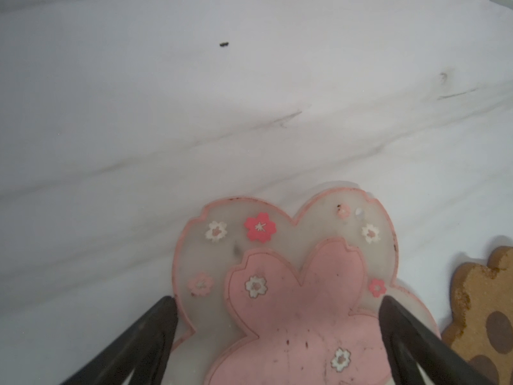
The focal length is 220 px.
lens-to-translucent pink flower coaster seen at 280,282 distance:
4 in
